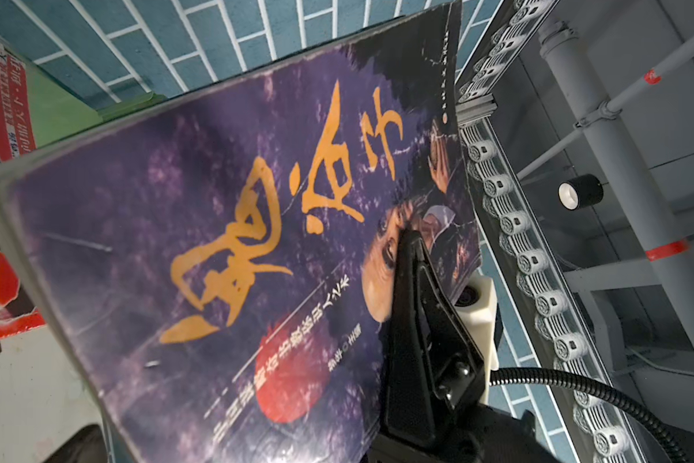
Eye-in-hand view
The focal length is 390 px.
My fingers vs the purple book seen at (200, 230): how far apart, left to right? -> left 0.9 inches
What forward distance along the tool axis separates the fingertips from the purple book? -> 0.8 inches
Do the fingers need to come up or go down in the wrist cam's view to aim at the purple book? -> up
